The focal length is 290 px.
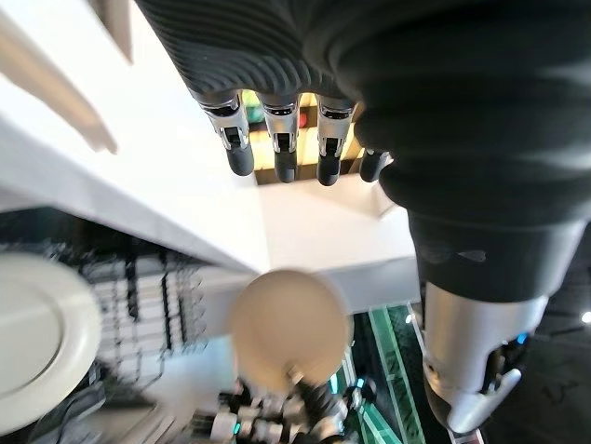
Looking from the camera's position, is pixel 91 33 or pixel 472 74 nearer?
pixel 472 74

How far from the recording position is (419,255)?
87 millimetres

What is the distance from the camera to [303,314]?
1.598ft

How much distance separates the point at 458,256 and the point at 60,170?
0.553 feet

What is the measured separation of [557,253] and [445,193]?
32mm

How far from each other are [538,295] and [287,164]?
154 mm

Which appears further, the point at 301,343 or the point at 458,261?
the point at 301,343

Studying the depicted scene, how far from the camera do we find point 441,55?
0.05 metres

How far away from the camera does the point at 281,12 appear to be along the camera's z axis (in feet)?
0.22

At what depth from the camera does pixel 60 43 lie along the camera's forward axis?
0.13m

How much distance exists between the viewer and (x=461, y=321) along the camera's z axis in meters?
0.09

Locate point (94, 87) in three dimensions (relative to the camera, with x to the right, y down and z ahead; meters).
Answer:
(-0.103, -0.069, 0.157)

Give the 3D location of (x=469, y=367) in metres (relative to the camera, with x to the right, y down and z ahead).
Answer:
(0.065, 0.054, 0.104)

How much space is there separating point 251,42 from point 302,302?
456mm

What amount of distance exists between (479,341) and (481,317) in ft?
0.04

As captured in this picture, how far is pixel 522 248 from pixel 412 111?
4.2 centimetres

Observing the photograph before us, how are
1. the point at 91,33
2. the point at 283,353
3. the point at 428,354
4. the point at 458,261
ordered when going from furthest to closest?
the point at 283,353 → the point at 91,33 → the point at 428,354 → the point at 458,261

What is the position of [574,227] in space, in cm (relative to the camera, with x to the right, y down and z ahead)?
(6.3, 0.1, 6.5)

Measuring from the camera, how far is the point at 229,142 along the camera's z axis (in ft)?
0.51

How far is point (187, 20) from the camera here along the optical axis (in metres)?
0.07

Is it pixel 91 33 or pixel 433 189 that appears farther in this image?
pixel 91 33

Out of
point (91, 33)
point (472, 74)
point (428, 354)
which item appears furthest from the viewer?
point (91, 33)

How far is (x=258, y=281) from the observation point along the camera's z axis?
0.50 meters
